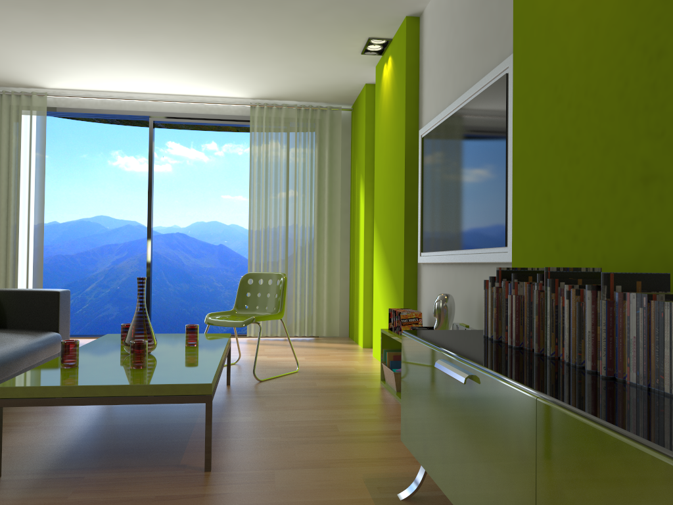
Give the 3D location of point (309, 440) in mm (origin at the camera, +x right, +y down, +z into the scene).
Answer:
(-128, 878, 2726)

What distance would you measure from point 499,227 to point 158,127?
1097 centimetres

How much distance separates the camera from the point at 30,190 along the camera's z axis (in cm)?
608

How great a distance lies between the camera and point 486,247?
2.87m

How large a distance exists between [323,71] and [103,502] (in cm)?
437

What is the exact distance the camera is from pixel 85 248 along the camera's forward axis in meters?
11.8

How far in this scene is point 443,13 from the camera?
3.69 meters

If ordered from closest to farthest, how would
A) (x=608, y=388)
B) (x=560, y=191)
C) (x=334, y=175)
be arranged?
1. (x=608, y=388)
2. (x=560, y=191)
3. (x=334, y=175)

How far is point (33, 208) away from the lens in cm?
609

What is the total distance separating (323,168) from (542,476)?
18.5 feet

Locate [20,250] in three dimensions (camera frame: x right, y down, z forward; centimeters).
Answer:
(-329, -2, 607)

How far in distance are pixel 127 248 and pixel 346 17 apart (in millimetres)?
9181

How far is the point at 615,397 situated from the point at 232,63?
487 cm

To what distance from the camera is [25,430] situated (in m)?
2.83

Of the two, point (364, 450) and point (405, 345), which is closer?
point (405, 345)

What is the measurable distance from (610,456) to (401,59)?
3879 millimetres

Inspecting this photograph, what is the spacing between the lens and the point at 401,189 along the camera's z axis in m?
4.29

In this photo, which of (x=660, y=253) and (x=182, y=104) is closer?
(x=660, y=253)

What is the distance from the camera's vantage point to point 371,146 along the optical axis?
582cm

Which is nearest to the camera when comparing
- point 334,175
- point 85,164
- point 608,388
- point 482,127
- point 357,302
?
point 608,388

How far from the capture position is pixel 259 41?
187 inches

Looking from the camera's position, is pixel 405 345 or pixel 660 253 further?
pixel 405 345

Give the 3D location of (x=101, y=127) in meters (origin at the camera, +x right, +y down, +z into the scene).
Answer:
(-4.83, -2.58, 11.99)
